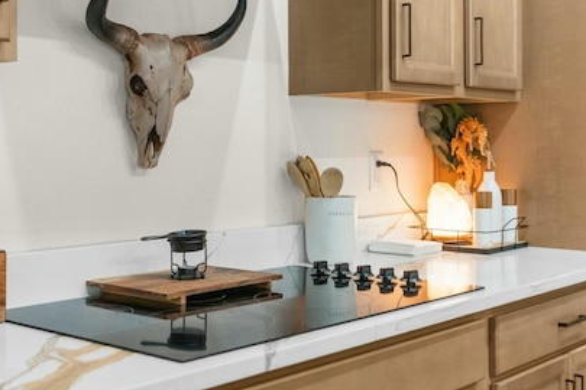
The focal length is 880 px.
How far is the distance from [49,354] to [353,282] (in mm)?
909

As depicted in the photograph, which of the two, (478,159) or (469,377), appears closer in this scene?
(469,377)

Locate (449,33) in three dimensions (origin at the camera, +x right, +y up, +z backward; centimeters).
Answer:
(44, 46, -253)

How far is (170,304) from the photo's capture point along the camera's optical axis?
5.83ft

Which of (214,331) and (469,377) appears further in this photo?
(469,377)

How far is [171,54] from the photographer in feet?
6.88

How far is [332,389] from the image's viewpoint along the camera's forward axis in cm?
159

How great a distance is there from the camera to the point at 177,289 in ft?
5.81

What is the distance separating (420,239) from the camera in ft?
9.70

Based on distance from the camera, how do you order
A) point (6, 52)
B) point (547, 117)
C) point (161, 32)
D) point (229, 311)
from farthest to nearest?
point (547, 117), point (161, 32), point (229, 311), point (6, 52)

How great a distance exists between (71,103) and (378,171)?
1.20 metres

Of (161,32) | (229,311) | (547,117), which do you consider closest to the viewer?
(229,311)

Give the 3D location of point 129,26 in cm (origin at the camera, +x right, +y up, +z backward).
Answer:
(-39, 40, -206)

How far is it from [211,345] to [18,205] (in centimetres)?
66

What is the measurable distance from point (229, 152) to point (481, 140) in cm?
98

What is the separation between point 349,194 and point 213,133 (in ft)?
2.03

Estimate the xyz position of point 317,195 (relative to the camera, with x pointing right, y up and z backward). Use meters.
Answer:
(0.07, 0.00, -2.50)

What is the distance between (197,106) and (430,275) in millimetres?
739

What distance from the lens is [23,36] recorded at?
185cm

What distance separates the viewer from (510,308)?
2135 mm

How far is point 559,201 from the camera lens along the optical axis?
9.38 ft

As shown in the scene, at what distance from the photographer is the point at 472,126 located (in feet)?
9.66

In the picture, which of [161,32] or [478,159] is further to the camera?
[478,159]
